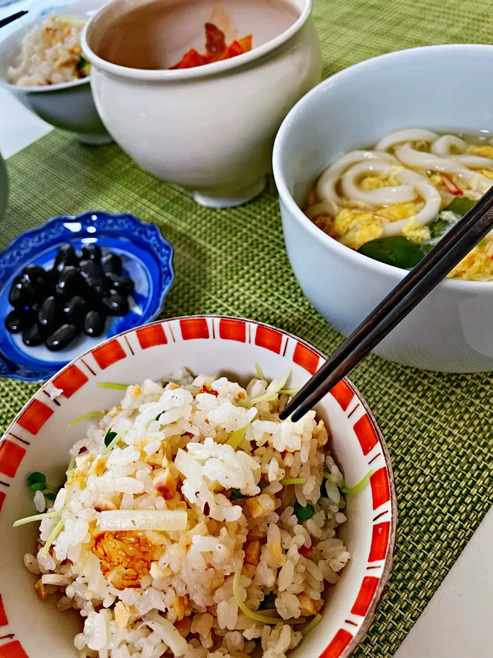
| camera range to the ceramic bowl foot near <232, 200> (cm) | 41.2 |
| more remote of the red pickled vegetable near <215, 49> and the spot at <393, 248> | red pickled vegetable near <215, 49> |
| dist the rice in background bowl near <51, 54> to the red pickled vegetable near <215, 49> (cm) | 11.2 |
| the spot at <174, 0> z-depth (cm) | 40.0 |
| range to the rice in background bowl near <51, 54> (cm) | 45.4 |
